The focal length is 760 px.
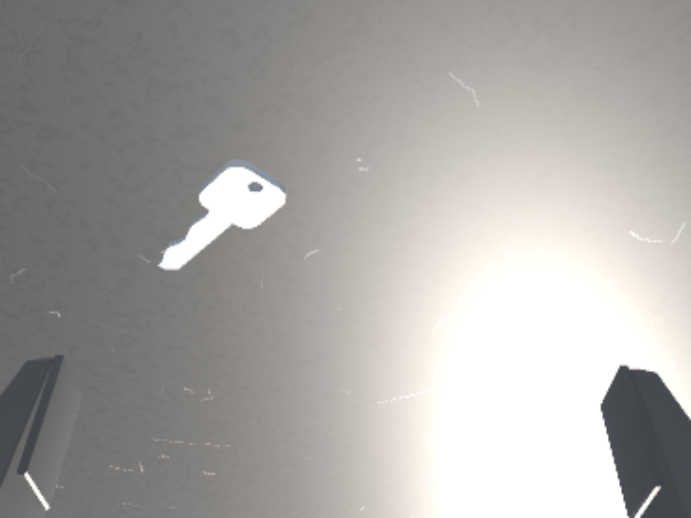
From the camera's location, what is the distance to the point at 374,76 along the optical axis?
0.175m

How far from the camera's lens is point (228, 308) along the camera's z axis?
0.244 meters

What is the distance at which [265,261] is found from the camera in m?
0.226

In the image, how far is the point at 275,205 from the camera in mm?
204

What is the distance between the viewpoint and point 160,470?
0.332 meters

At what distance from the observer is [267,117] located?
18.4 centimetres

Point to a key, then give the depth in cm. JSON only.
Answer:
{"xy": [228, 209], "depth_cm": 20.5}

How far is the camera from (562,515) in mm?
369

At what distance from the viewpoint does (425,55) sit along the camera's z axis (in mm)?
170
